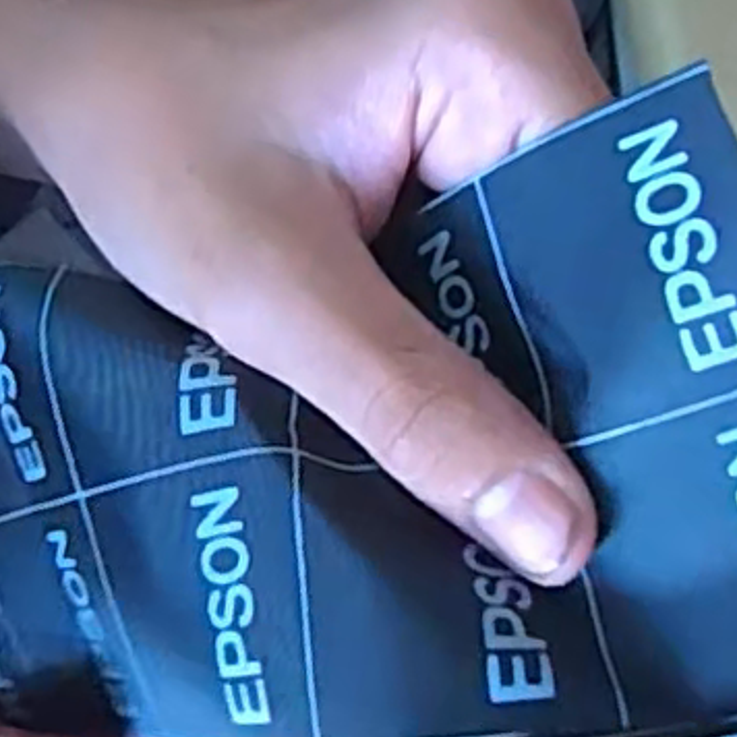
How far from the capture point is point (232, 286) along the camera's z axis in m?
0.16

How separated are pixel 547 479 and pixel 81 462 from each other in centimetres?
7.2

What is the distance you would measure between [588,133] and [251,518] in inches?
2.71

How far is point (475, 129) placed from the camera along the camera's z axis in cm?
16.1

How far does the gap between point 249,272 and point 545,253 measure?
4.0 centimetres

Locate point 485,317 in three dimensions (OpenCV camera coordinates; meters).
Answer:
(0.017, -0.007, 0.169)

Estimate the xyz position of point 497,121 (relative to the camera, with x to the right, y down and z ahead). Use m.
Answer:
(0.018, -0.034, 0.158)

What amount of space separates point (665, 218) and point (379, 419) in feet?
0.15

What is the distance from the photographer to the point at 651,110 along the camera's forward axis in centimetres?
14.5

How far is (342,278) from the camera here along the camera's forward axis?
0.16 meters

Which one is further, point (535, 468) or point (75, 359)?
point (75, 359)

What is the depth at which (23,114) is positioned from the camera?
18.7 cm

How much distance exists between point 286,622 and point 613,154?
0.07m

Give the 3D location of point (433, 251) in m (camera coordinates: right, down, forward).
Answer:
(0.010, -0.017, 0.174)

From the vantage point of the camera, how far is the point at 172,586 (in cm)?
17.6

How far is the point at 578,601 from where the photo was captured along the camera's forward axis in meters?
0.15

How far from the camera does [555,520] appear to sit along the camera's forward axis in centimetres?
15.0

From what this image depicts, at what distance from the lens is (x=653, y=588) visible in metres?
0.15

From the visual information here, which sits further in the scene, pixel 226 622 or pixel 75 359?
pixel 75 359

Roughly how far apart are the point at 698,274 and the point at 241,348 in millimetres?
65
